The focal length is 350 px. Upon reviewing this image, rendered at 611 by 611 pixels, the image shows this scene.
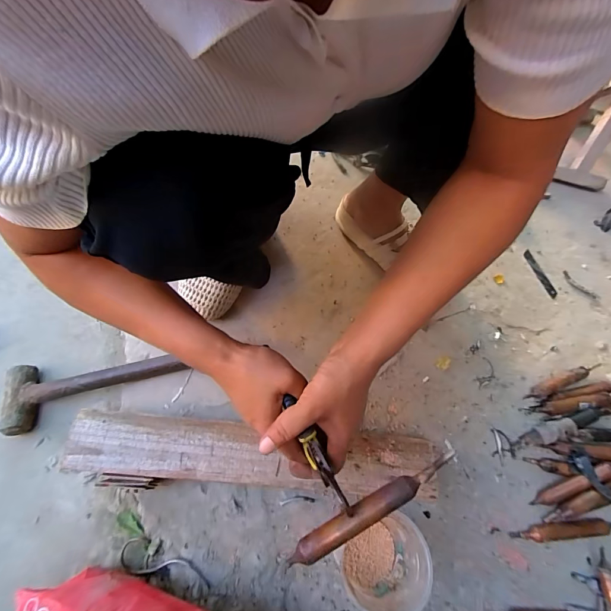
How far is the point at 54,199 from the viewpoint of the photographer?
200 mm

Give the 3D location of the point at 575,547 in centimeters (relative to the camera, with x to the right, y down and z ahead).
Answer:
(35.3, 31.7, 49.2)

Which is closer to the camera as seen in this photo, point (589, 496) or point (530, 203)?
point (530, 203)

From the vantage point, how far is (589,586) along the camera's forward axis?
46.9 centimetres

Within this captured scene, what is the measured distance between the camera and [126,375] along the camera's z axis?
513 mm

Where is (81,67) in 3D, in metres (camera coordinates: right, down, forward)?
(-0.095, -0.100, 0.138)

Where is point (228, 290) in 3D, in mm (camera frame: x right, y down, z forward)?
(-128, -27, 562)

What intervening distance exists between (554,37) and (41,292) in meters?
0.757

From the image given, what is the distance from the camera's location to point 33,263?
30.1cm

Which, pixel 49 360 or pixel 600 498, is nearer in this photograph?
pixel 600 498

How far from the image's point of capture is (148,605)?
0.364 metres

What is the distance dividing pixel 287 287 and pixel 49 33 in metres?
0.486

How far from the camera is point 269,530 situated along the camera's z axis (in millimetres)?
461

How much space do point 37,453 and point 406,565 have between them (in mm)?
516

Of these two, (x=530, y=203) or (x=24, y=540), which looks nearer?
(x=530, y=203)

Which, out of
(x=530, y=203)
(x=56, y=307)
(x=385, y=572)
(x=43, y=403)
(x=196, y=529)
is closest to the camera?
(x=530, y=203)

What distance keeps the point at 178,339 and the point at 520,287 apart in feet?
1.986

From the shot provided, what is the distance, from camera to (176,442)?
0.444 meters

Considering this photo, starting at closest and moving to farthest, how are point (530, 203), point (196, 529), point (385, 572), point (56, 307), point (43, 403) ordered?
1. point (530, 203)
2. point (385, 572)
3. point (196, 529)
4. point (43, 403)
5. point (56, 307)

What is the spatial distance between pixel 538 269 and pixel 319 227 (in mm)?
416

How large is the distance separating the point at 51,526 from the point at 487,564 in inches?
22.85

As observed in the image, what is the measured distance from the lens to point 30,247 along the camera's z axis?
0.973 ft

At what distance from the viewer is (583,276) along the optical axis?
0.667 meters
